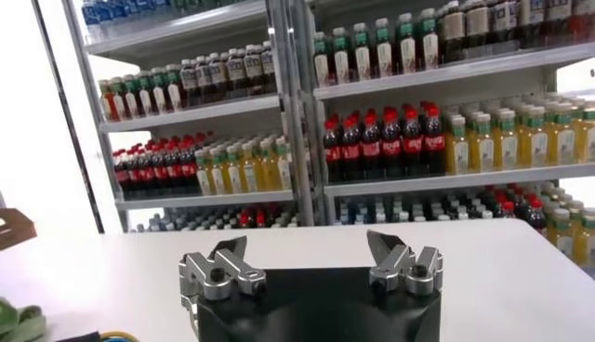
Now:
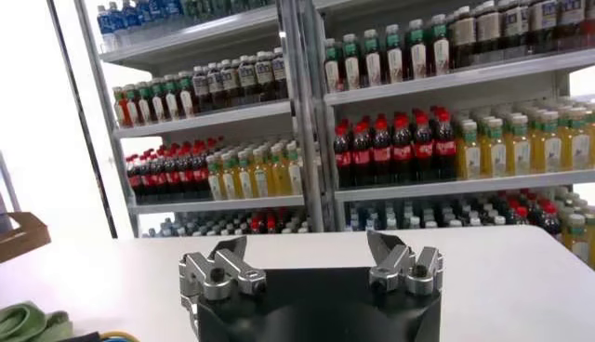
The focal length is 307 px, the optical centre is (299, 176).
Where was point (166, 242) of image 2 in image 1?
[155, 237]
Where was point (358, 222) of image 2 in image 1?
[348, 217]
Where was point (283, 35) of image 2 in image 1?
[271, 29]
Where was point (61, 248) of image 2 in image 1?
[47, 243]
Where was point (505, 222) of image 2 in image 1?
[492, 217]
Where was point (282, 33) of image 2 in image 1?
[270, 27]
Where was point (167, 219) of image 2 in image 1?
[156, 215]
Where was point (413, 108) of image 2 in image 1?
[402, 103]
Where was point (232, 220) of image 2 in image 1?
[222, 215]
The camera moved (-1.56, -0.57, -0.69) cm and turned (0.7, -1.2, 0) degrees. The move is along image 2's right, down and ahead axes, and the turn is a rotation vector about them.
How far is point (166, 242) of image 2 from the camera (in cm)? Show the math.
Same point in image 1: (155, 237)
Lens distortion: small
Corrected for the turn = (155, 237) rotated by (-0.7, 1.2, 0) degrees = (162, 240)
Shift in x = 162 − 166 = -4 px, too small to triangulate
Estimated depth ≈ 71.9 cm
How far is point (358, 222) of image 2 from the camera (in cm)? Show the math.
Same point in image 1: (348, 217)
Lens distortion: small
Corrected for the turn = (348, 217) rotated by (-0.7, 1.2, 0) degrees = (355, 221)
Shift in x = 355 − 358 = -3 px, too small to triangulate
Estimated depth ≈ 123.5 cm
